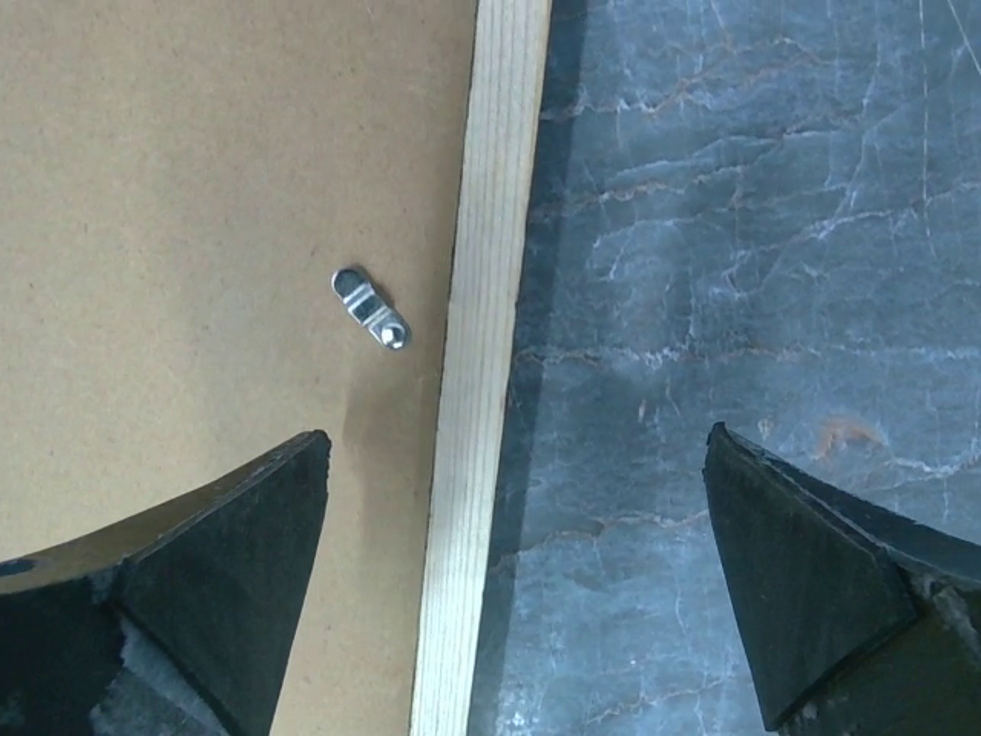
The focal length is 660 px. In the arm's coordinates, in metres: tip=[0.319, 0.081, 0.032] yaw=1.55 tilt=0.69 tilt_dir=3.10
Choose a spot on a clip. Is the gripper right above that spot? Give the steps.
Clip: at (371, 307)
Where the gripper would land: (515, 416)
Gap right in the image ≈ -0.035 m
Gap up in the image ≈ 0.029 m
Image right, in the arm's axes = (cos(yaw), sin(yaw)) = (cos(1.55), sin(1.55)) = (0.021, 1.000)
Image up, in the arm's axes = (-sin(yaw), cos(yaw)) = (-1.000, 0.021)
Move = gap right × image right + gap up × image up = -0.035 × (0.021, 1.000) + 0.029 × (-1.000, 0.021) = (-0.030, -0.034) m
Goal = tip + move = (0.319, 0.081) + (-0.030, -0.034) = (0.289, 0.047) m
Distance to move = √((-0.030)² + (-0.034)²) = 0.045 m
Lined up (within 0.02 m)? 0.045 ≥ 0.02, so no
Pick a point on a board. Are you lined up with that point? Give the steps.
Board: at (108, 230)
Where the gripper would land: (515, 416)
Gap right in the image ≈ -0.095 m
Gap up in the image ≈ 0.048 m
Image right, in the arm's axes = (cos(yaw), sin(yaw)) = (cos(1.55), sin(1.55)) = (0.021, 1.000)
Image up, in the arm's axes = (-sin(yaw), cos(yaw)) = (-1.000, 0.021)
Move = gap right × image right + gap up × image up = -0.095 × (0.021, 1.000) + 0.048 × (-1.000, 0.021) = (-0.050, -0.094) m
Goal = tip + move = (0.319, 0.081) + (-0.050, -0.094) = (0.269, -0.013) m
Distance to move = √((-0.050)² + (-0.094)²) = 0.106 m
Lined up (within 0.02 m)? 0.106 ≥ 0.02, so no
